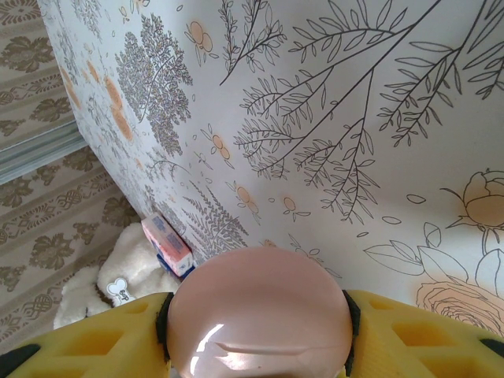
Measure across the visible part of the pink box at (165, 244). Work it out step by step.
Actual size ≈ 3.2 cm
Opposite edges: (157, 251), (177, 235)
Apparent size = √((177 − 157)² + (251 − 235)²) = 26 px
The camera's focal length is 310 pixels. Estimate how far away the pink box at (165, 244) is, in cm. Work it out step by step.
Depth = focal length × actual size / apparent size = 310 × 3.2 / 26 = 38.2 cm
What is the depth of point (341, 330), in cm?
7.6
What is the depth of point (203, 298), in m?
0.08
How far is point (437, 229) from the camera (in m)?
0.10
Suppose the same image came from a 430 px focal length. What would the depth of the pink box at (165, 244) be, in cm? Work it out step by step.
Depth = focal length × actual size / apparent size = 430 × 3.2 / 26 = 52.9 cm
